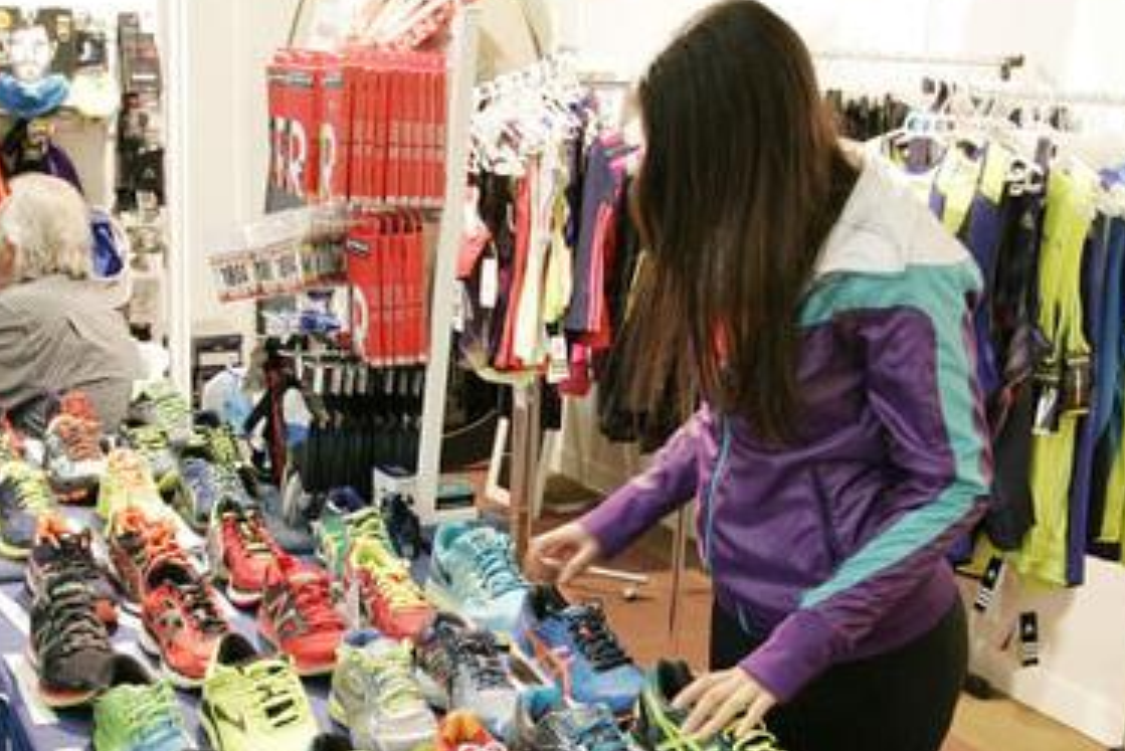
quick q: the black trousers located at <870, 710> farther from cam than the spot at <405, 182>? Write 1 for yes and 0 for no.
0
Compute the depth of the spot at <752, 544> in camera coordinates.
It's about 7.2ft away.
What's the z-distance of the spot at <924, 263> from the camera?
Approximately 6.5ft.
